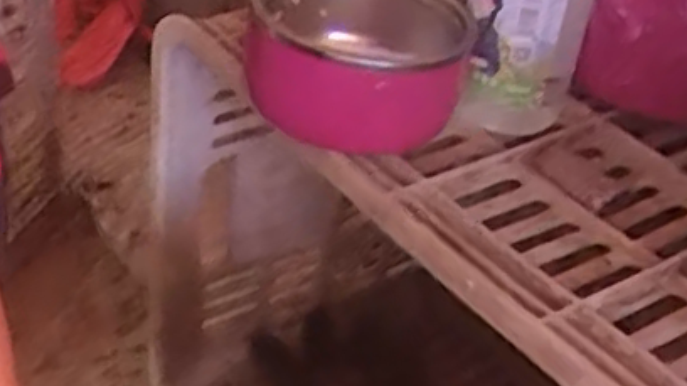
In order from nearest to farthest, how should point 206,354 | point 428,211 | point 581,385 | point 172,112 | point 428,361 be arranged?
1. point 581,385
2. point 428,211
3. point 172,112
4. point 206,354
5. point 428,361

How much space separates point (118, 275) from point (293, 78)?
25.08 inches

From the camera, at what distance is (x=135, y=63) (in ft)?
4.221

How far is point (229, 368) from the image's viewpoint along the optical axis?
812mm

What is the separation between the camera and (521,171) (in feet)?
1.658

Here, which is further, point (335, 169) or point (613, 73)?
point (613, 73)

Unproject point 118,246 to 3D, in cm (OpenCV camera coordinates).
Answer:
(-24.2, 5.8, 105.2)

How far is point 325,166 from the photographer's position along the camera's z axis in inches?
19.04

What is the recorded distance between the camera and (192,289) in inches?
29.96

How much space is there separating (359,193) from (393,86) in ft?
0.174

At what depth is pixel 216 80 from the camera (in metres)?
0.620

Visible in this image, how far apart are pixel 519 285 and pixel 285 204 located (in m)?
0.339

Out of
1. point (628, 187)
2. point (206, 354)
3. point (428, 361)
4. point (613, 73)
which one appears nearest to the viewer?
point (628, 187)

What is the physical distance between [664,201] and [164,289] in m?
0.407

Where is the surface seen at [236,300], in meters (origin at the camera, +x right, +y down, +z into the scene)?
(-0.089, 0.089, 0.816)

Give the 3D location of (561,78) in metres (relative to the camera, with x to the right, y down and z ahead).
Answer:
(0.117, -0.062, 0.535)

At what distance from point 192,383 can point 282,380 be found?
0.236 ft

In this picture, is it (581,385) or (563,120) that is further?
(563,120)

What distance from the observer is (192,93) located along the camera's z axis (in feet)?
2.088

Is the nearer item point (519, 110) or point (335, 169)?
point (335, 169)

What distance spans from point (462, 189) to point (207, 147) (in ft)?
0.762

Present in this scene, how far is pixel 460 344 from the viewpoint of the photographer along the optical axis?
901mm

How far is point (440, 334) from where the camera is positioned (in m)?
0.922
